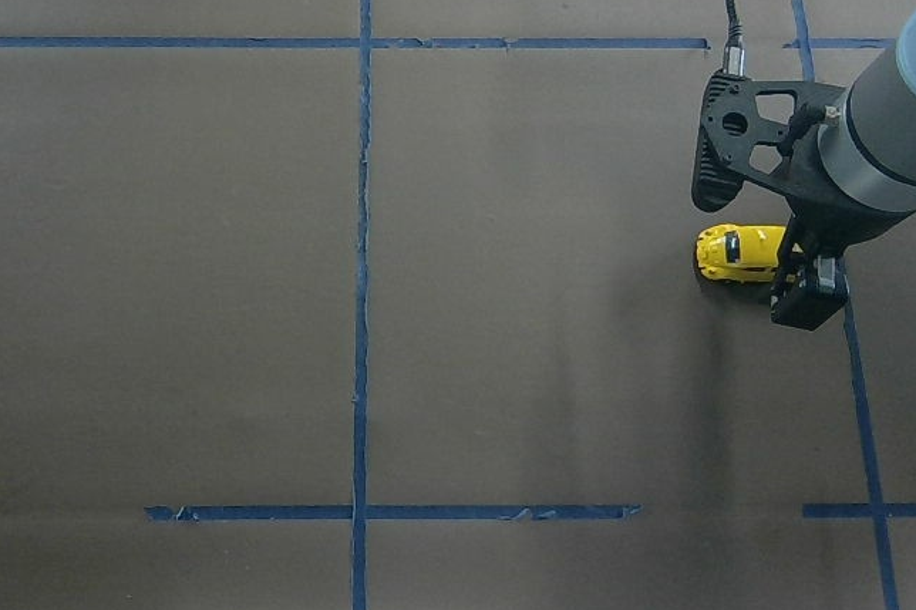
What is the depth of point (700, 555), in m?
0.749
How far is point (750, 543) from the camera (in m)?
0.756
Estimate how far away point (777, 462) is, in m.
0.771
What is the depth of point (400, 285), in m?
0.821
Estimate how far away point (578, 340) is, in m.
0.796
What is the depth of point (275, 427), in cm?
78.2
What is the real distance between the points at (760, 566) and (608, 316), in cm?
21.4
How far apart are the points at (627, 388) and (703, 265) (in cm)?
12.1
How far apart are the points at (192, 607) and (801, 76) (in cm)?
67.3
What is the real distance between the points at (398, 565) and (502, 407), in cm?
14.2
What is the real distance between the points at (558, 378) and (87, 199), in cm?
42.0
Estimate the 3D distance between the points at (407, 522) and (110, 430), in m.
0.241
